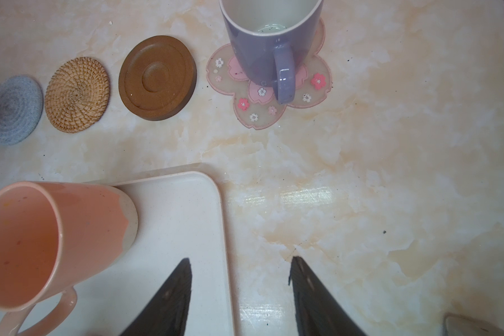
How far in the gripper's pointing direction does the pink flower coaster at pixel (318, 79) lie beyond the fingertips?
7.0 in
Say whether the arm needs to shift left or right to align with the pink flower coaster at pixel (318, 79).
right
